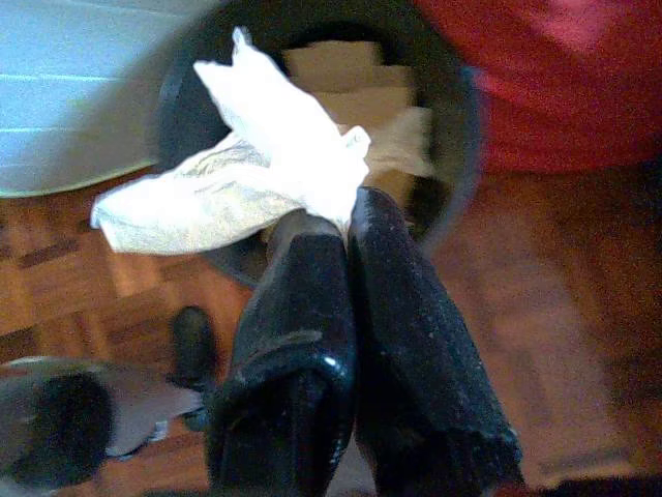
Of the point at 359,38 and the point at 171,338, the one sitting further away is the point at 171,338.
Seen from the camera, the point at 157,188 lies at a depth of 10 cm.
Taking the point at 214,220 as the reference, the point at 508,290 is farther away by 55 cm.
In this image, the depth of the point at 573,362 is roughly 64 cm.
